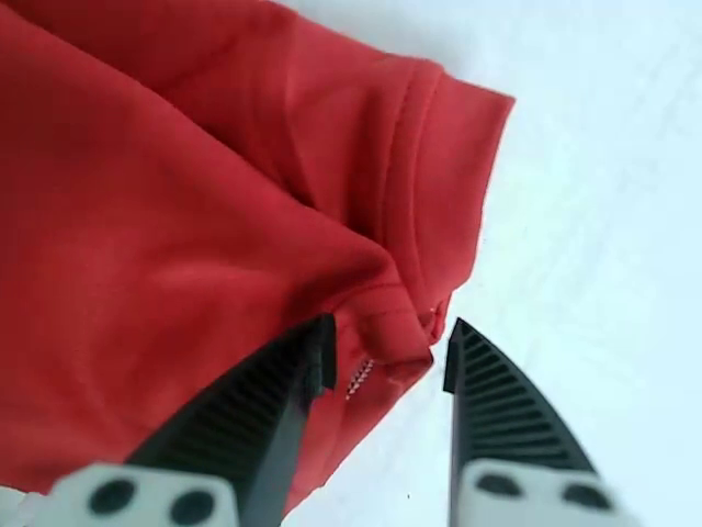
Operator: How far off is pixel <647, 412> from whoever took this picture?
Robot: Around 17.2 cm.
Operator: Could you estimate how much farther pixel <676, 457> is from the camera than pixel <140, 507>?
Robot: Around 10.9 cm.
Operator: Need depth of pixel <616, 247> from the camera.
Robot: Around 15.1 cm.
